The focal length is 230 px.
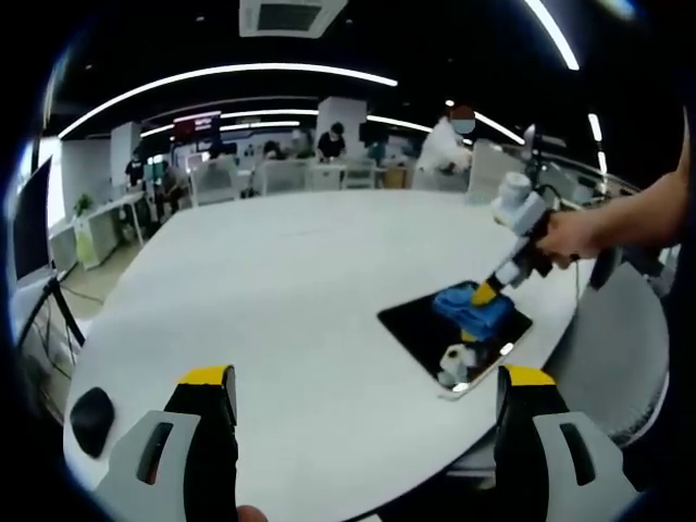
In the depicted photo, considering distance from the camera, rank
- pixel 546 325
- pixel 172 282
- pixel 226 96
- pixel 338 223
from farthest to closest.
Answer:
1. pixel 226 96
2. pixel 338 223
3. pixel 172 282
4. pixel 546 325

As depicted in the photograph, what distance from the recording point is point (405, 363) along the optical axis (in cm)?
25.7

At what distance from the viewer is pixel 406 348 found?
276 millimetres

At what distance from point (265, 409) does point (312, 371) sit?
73 millimetres

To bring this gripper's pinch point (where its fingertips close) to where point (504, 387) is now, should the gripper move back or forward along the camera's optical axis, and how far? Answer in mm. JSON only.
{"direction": "back", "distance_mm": 47}

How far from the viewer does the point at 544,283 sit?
0.44 m

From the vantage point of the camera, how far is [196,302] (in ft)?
1.08

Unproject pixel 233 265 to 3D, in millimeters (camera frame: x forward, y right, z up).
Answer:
(450, -272, -4)

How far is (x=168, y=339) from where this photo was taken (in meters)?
0.24

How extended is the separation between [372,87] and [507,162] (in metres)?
4.38

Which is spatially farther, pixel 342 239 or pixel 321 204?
pixel 321 204

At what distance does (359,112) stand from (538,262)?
5361 millimetres

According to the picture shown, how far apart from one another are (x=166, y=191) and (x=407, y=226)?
12.194 feet

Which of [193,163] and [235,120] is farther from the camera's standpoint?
[235,120]

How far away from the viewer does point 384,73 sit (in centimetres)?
346.1

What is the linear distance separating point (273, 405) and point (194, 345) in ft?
0.51

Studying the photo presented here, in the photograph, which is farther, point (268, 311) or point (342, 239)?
point (342, 239)

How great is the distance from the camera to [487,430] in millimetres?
165

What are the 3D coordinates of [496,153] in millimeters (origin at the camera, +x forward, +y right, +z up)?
(1122, 858, 684)

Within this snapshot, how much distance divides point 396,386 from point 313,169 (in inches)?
120.54

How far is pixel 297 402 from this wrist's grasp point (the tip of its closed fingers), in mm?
136

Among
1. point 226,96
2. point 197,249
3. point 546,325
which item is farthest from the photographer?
point 226,96

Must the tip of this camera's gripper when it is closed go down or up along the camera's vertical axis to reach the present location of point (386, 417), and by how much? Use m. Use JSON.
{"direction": "down", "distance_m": 0.103}

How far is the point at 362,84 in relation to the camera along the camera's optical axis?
390.7 cm

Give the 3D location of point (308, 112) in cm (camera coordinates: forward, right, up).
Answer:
(425.2, -111.4, 338.0)

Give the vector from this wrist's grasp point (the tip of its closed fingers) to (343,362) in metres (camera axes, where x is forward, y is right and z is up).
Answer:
(0.133, -0.015, -0.067)

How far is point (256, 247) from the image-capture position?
542mm
